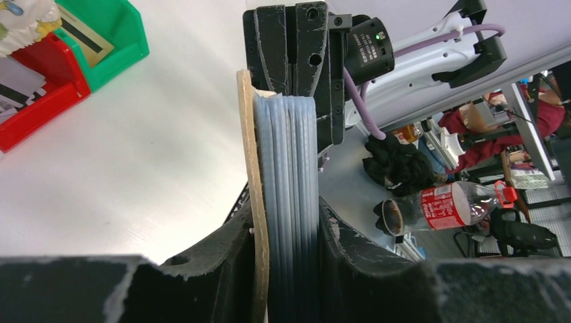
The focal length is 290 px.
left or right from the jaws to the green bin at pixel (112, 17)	Left.
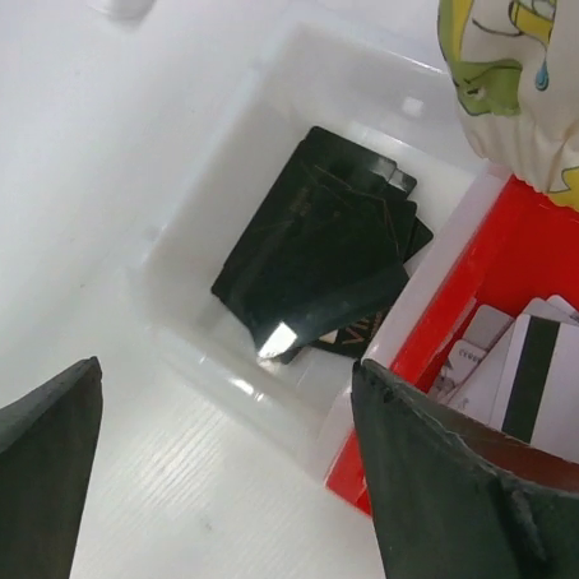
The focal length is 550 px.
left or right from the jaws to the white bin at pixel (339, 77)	Right.
